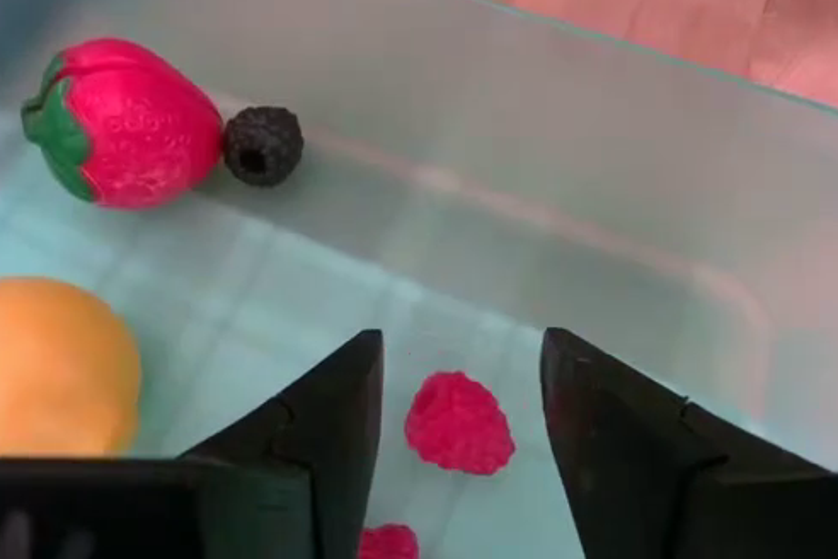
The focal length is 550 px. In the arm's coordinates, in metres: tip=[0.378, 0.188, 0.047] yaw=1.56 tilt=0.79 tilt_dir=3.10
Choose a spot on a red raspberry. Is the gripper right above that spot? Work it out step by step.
Red raspberry: pixel (460, 423)
Spot straight below the gripper: (453, 386)
Offset right in the picture ≈ 0.002 m
Offset up in the picture ≈ -0.010 m
Picture right, in the arm's axes = (cos(yaw), sin(yaw)) = (cos(1.56), sin(1.56)) = (0.011, 1.000)
Picture up, in the arm's axes = (-sin(yaw), cos(yaw)) = (-1.000, 0.011)
Move = offset right × picture right + offset up × picture up = 0.002 × (0.011, 1.000) + (-0.010) × (-1.000, 0.011) = (0.010, 0.002) m
New position = tip + move = (0.378, 0.188) + (0.010, 0.002) = (0.388, 0.190) m
Distance to move = √(0.010² + 0.002²) = 0.010 m
Lined up (within 0.02 m)? 0.010 < 0.02, so yes
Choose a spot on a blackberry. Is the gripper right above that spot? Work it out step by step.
Blackberry: pixel (261, 144)
Spot straight below the gripper: (453, 386)
Offset right in the picture ≈ -0.054 m
Offset up in the picture ≈ 0.067 m
Picture right, in the arm's axes = (cos(yaw), sin(yaw)) = (cos(1.56), sin(1.56)) = (0.011, 1.000)
Picture up, in the arm's axes = (-sin(yaw), cos(yaw)) = (-1.000, 0.011)
Move = offset right × picture right + offset up × picture up = -0.054 × (0.011, 1.000) + 0.067 × (-1.000, 0.011) = (-0.068, -0.053) m
New position = tip + move = (0.378, 0.188) + (-0.068, -0.053) = (0.310, 0.135) m
Distance to move = √((-0.068)² + (-0.053)²) = 0.086 m
Lined up (within 0.02 m)? 0.086 ≥ 0.02, so no
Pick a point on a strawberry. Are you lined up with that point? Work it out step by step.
Strawberry: pixel (123, 123)
Spot straight below the gripper: (453, 386)
Offset right in the picture ≈ -0.083 m
Offset up in the picture ≈ 0.058 m
Picture right, in the arm's axes = (cos(yaw), sin(yaw)) = (cos(1.56), sin(1.56)) = (0.011, 1.000)
Picture up, in the arm's axes = (-sin(yaw), cos(yaw)) = (-1.000, 0.011)
Move = offset right × picture right + offset up × picture up = -0.083 × (0.011, 1.000) + 0.058 × (-1.000, 0.011) = (-0.059, -0.082) m
New position = tip + move = (0.378, 0.188) + (-0.059, -0.082) = (0.319, 0.106) m
Distance to move = √((-0.059)² + (-0.082)²) = 0.101 m
Lined up (within 0.02 m)? 0.101 ≥ 0.02, so no
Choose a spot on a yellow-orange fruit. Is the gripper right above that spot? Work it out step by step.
Yellow-orange fruit: pixel (16, 368)
Spot straight below the gripper: (453, 386)
Offset right in the picture ≈ -0.091 m
Offset up in the picture ≈ -0.003 m
Picture right, in the arm's axes = (cos(yaw), sin(yaw)) = (cos(1.56), sin(1.56)) = (0.011, 1.000)
Picture up, in the arm's axes = (-sin(yaw), cos(yaw)) = (-1.000, 0.011)
Move = offset right × picture right + offset up × picture up = -0.091 × (0.011, 1.000) + (-0.003) × (-1.000, 0.011) = (0.002, -0.091) m
New position = tip + move = (0.378, 0.188) + (0.002, -0.091) = (0.380, 0.097) m
Distance to move = √(0.002² + (-0.091)²) = 0.091 m
Lined up (within 0.02 m)? 0.091 ≥ 0.02, so no
